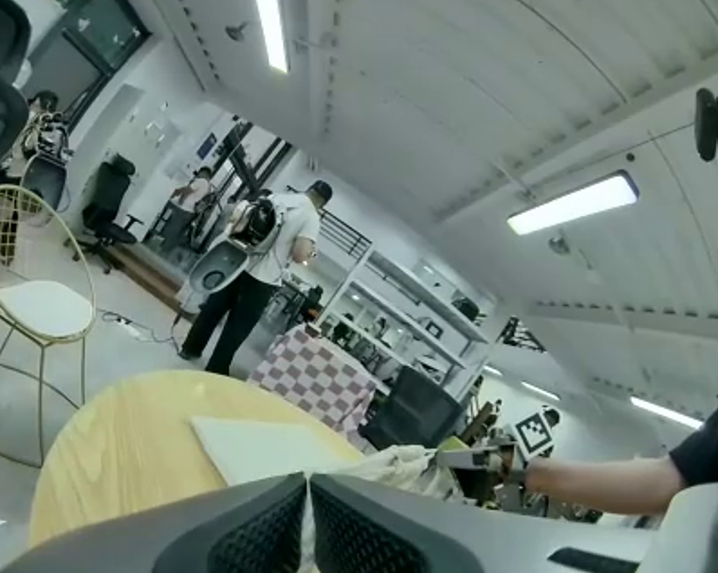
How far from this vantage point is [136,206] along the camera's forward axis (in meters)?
3.122

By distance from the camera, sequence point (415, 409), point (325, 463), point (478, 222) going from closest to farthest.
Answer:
point (325, 463), point (415, 409), point (478, 222)

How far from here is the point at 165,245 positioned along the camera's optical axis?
396.7cm

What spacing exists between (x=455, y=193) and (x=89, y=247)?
4500mm

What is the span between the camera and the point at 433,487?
36.4 centimetres

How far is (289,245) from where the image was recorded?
6.563 feet

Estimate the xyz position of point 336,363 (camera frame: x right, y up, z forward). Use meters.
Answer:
(-0.133, -0.475, 1.648)

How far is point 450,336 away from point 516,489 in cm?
409.9

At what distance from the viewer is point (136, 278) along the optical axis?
2.713m

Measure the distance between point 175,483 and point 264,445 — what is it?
0.164m

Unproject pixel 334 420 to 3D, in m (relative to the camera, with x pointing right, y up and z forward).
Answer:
(-0.134, -0.852, 1.591)

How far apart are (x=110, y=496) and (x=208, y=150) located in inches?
249.24

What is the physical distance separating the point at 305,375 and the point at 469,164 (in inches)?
109.67

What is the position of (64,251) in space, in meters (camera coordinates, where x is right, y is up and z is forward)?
(-3.012, 0.560, 1.891)

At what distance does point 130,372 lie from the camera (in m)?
1.248

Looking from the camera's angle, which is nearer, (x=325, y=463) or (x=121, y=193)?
(x=325, y=463)

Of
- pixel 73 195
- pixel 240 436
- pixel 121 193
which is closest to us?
pixel 240 436

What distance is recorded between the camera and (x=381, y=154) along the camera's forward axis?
3.667 m

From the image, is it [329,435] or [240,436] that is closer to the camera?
[240,436]

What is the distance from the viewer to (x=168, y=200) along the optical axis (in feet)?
13.005

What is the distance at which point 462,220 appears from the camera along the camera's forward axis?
388.0 cm

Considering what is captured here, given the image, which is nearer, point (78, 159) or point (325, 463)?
point (325, 463)

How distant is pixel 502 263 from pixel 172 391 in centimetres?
451.3
